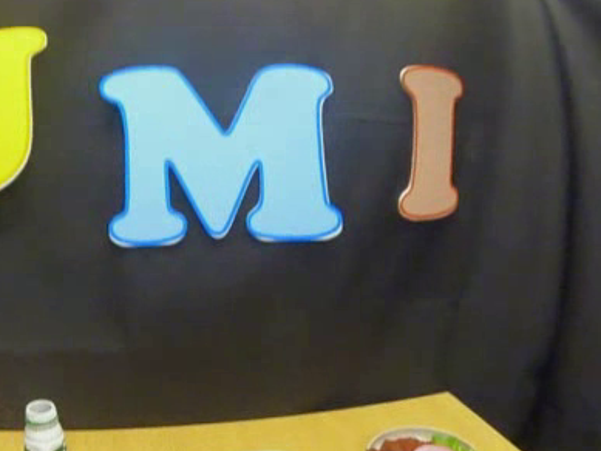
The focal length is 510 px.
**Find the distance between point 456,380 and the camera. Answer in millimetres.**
1015 mm from the camera.

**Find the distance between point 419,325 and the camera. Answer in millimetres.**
944 mm from the camera.

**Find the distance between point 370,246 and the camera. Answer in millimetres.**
867 mm from the camera.

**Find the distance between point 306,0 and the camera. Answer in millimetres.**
768 mm from the camera.

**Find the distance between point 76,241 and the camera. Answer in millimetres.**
671 mm from the camera.

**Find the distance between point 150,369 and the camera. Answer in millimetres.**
744 mm from the camera.

